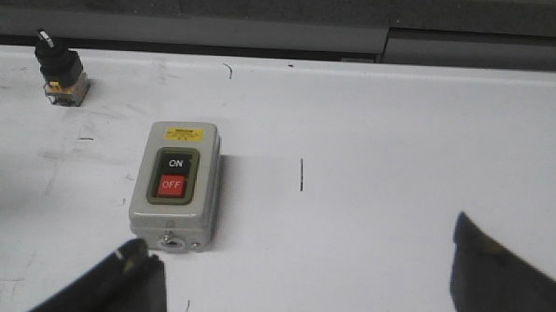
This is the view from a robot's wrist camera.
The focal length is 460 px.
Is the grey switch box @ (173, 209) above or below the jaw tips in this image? above
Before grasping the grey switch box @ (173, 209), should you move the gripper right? no
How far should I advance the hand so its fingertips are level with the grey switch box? 199 millimeters
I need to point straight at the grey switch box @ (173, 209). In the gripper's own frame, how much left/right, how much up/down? 94 millimeters left / 92 millimeters down
